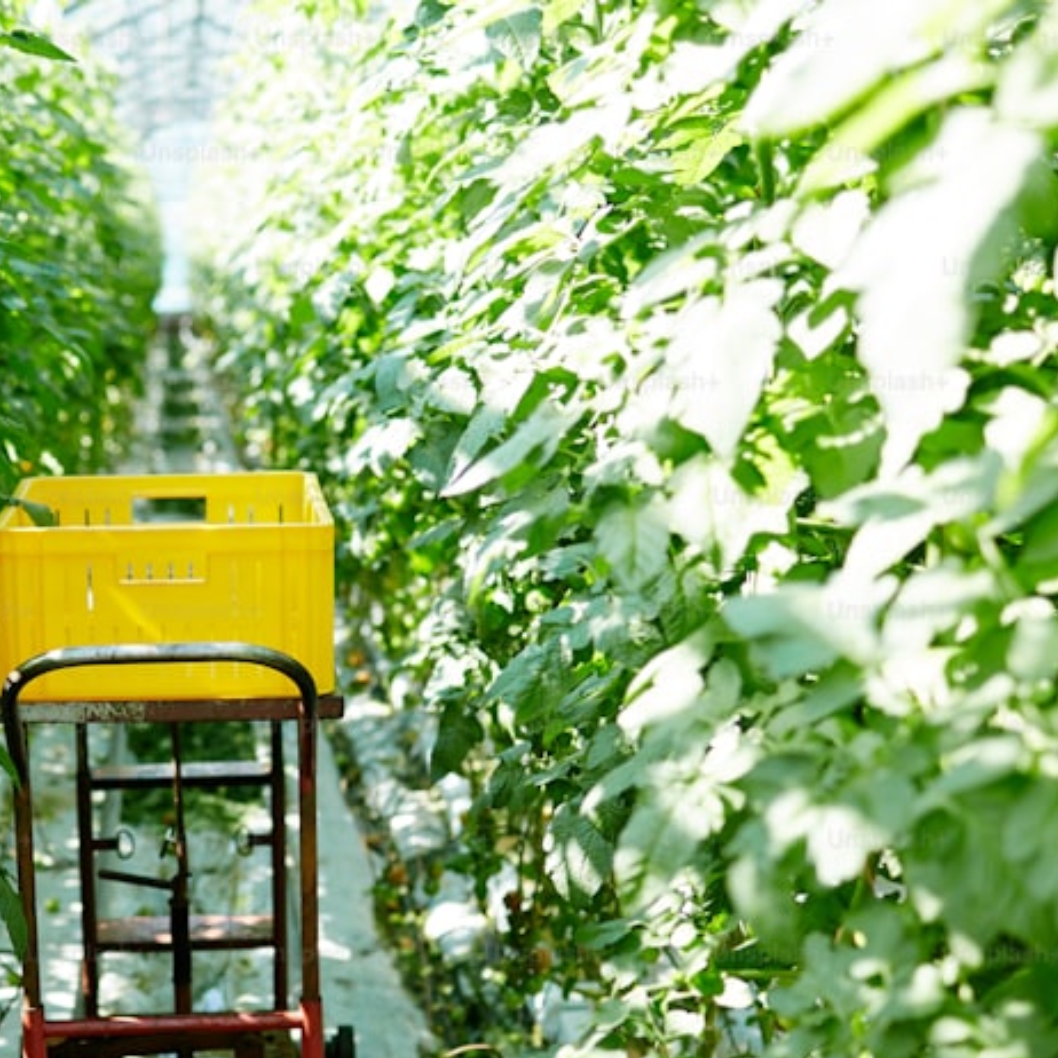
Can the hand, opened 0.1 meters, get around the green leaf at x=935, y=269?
yes
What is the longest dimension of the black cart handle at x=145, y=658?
In real life, the black cart handle at x=145, y=658 is about 0.29 meters long.
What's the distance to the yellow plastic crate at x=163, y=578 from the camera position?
Looking through the camera, the yellow plastic crate at x=163, y=578 is about 2.36 meters away.
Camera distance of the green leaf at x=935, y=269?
The range from the camera to the green leaf at x=935, y=269 is 1.35 meters.
